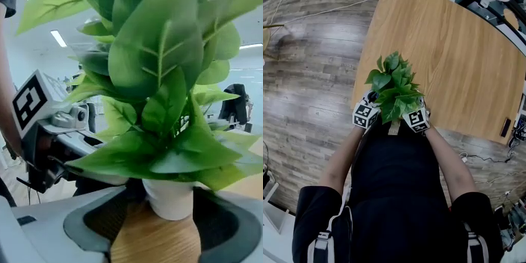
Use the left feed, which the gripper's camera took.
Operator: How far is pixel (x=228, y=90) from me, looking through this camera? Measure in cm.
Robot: Somewhere near 115.9 cm.
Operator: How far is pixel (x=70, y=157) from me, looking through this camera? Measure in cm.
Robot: Somewhere near 15.2 cm.
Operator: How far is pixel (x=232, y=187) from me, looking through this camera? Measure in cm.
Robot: Somewhere near 17.6 cm.
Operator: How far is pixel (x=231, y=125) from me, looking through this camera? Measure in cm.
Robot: Somewhere near 136.9 cm.
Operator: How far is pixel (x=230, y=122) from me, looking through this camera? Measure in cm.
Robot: Somewhere near 135.0 cm.
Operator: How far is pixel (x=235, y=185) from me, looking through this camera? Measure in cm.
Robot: Somewhere near 17.6 cm.
